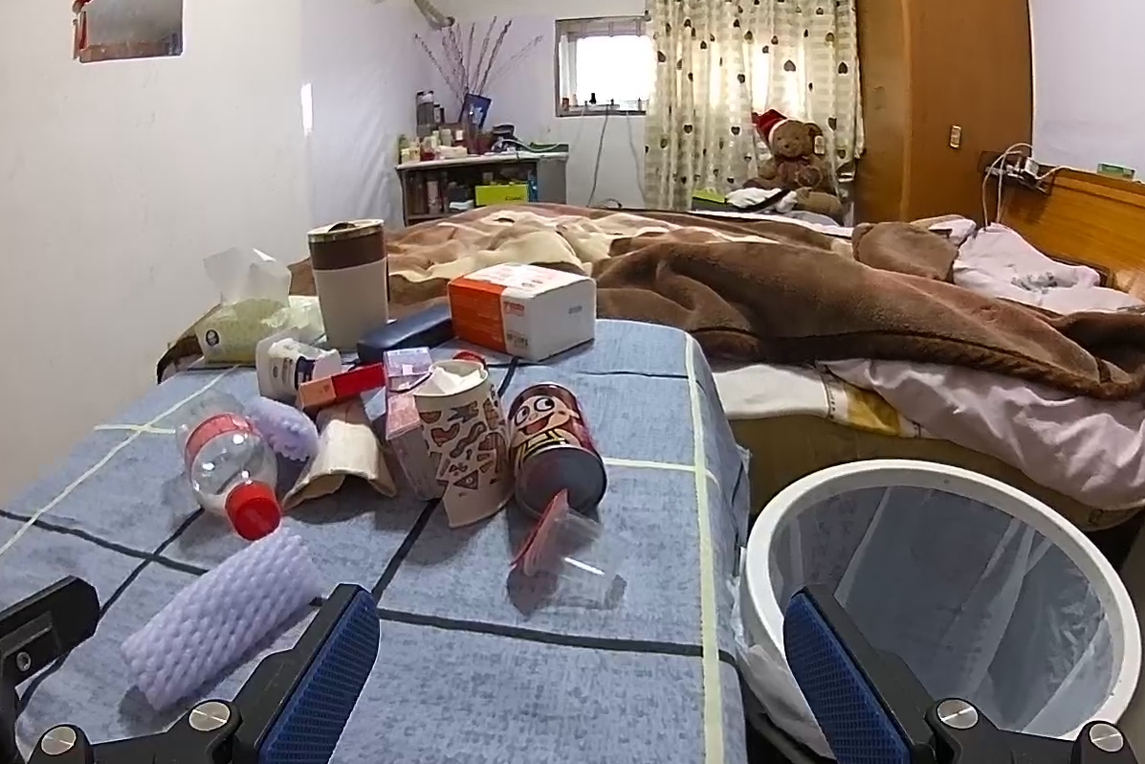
Q: Suppose the image were accidentally flipped left-to-right. On which side of centre would the white bin seen at (x=948, y=567) then be, left or right?
A: Left
Q: If the image were wrongly displayed as its mirror image, which way would one look from the cartoon-printed wrapper seen at (x=458, y=403) to find the red cap seen at (x=252, y=506), right or left?
A: Right
Q: On a mirror-reversed display of this view, which side of the red cap seen at (x=252, y=506) would the cartoon-printed wrapper seen at (x=458, y=403) show up on, left or right?
A: Left
Q: Say someone nudges the white bin seen at (x=948, y=567) straight toward the middle of the picture. Would it slide left or right?
A: Left
